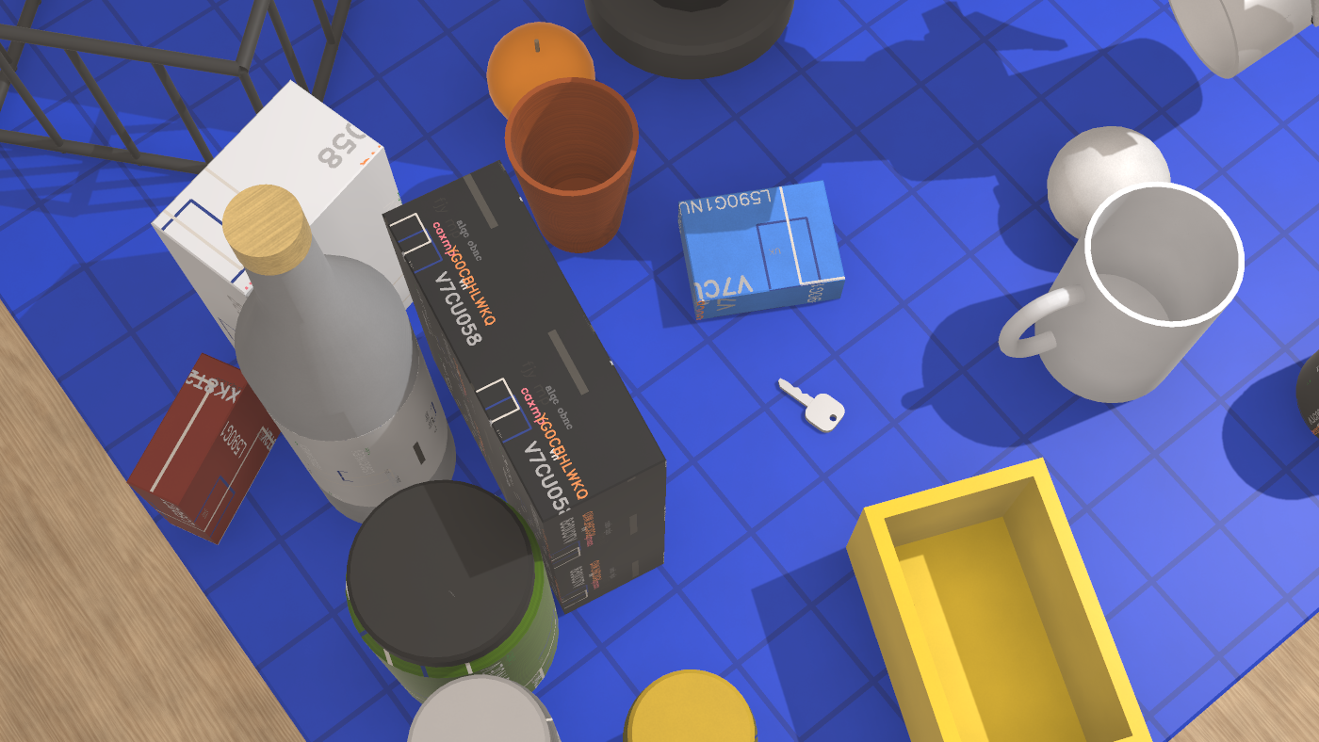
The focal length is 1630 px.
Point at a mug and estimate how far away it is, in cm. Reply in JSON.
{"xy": [1148, 272], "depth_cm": 90.8}
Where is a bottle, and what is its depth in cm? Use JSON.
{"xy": [333, 359], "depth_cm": 68.3}
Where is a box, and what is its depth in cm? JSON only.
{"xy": [205, 450], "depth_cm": 80.9}
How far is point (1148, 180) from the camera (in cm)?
88.2
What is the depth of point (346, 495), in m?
0.83
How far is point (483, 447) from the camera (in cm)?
84.7
